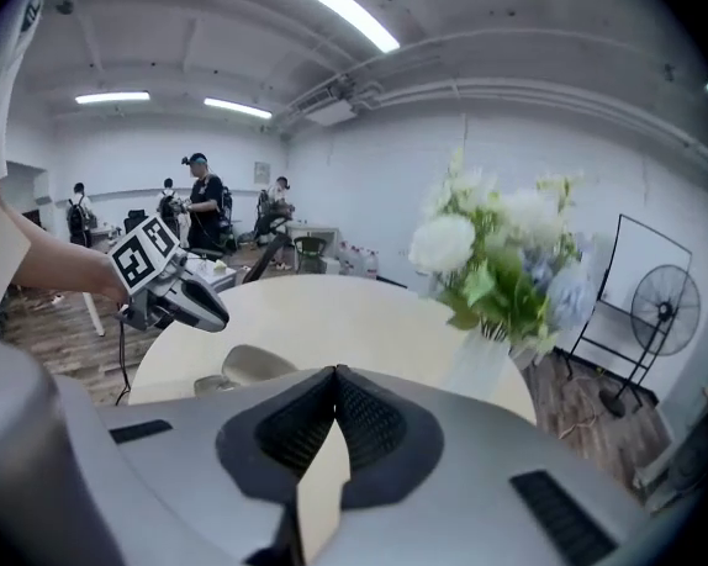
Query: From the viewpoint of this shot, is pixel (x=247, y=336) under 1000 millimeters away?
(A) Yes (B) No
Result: A
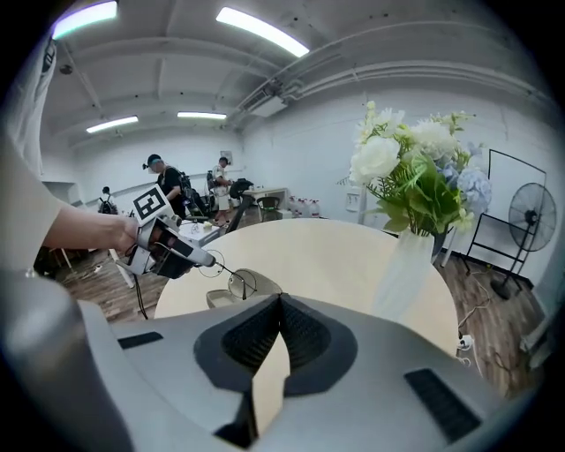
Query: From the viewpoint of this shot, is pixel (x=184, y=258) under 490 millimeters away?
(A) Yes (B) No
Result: A
